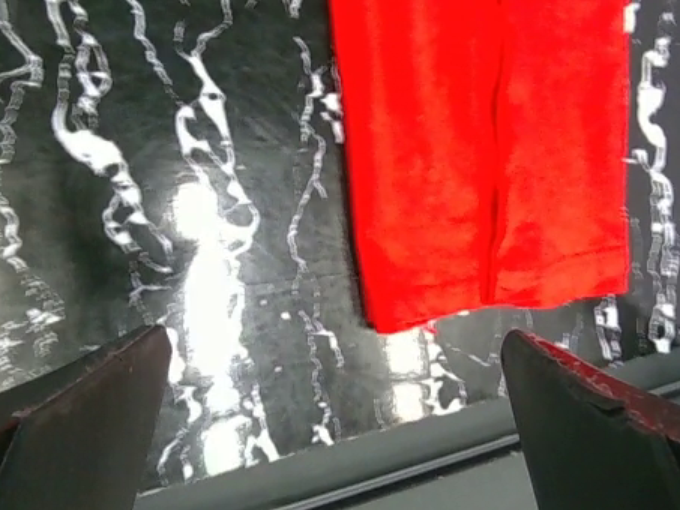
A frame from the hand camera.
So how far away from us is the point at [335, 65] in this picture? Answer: 32.1 centimetres
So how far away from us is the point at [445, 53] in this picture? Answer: 34.1 centimetres
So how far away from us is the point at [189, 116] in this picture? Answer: 29.0 centimetres
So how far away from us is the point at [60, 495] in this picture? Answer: 9.1 centimetres
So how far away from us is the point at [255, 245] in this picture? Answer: 31.1 centimetres
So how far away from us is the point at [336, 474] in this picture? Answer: 34.9 centimetres
